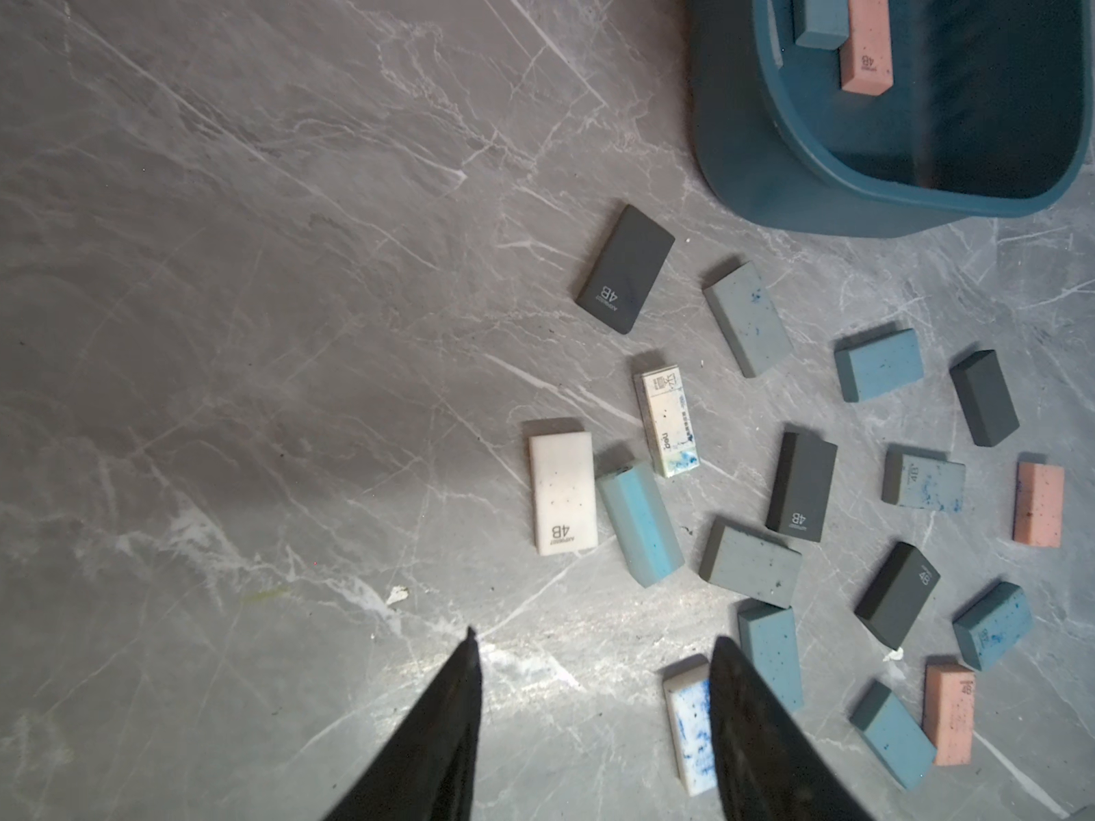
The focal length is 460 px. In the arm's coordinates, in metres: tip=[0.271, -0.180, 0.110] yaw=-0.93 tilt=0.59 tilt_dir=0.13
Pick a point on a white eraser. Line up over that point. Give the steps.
White eraser: at (562, 494)
Going straight down, the gripper lands at: (526, 546)
Offset right in the image ≈ 0.012 m
Offset up in the image ≈ 0.020 m
Image right, in the arm's axes = (cos(yaw), sin(yaw)) = (cos(-0.93), sin(-0.93)) = (0.598, -0.802)
Image up, in the arm's axes = (-sin(yaw), cos(yaw)) = (0.802, 0.598)
Move = offset right * image right + offset up * image up = 0.012 * (0.598, -0.802) + 0.020 * (0.802, 0.598) = (0.023, 0.002) m
Target = tip + move = (0.271, -0.180) + (0.023, 0.002) = (0.294, -0.178) m
Distance to move = sqrt(0.023^2 + 0.002^2) = 0.023 m
Lined up before the move (within 0.02 m)? 0.023 >= 0.02, so no
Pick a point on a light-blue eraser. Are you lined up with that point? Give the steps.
Light-blue eraser: at (639, 530)
Going straight down, the gripper lands at: (526, 546)
Offset right in the image ≈ 0.043 m
Offset up in the image ≈ 0.006 m
Image right, in the arm's axes = (cos(yaw), sin(yaw)) = (cos(-0.93), sin(-0.93)) = (0.598, -0.802)
Image up, in the arm's axes = (-sin(yaw), cos(yaw)) = (0.802, 0.598)
Move = offset right * image right + offset up * image up = 0.043 * (0.598, -0.802) + 0.006 * (0.802, 0.598) = (0.031, -0.031) m
Target = tip + move = (0.271, -0.180) + (0.031, -0.031) = (0.302, -0.211) m
Distance to move = sqrt(0.031^2 + (-0.031)^2) = 0.044 m
Lined up (within 0.02 m)? 0.044 >= 0.02, so no
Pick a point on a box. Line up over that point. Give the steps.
Box: at (811, 191)
Going straight down, the gripper lands at: (526, 546)
Offset right in the image ≈ 0.095 m
Offset up in the image ≈ 0.124 m
Image right, in the arm's axes = (cos(yaw), sin(yaw)) = (cos(-0.93), sin(-0.93)) = (0.598, -0.802)
Image up, in the arm's axes = (-sin(yaw), cos(yaw)) = (0.802, 0.598)
Move = offset right * image right + offset up * image up = 0.095 * (0.598, -0.802) + 0.124 * (0.802, 0.598) = (0.156, -0.002) m
Target = tip + move = (0.271, -0.180) + (0.156, -0.002) = (0.427, -0.182) m
Distance to move = sqrt(0.156^2 + (-0.002)^2) = 0.156 m
Lined up before the move (within 0.02 m)? 0.156 >= 0.02, so no
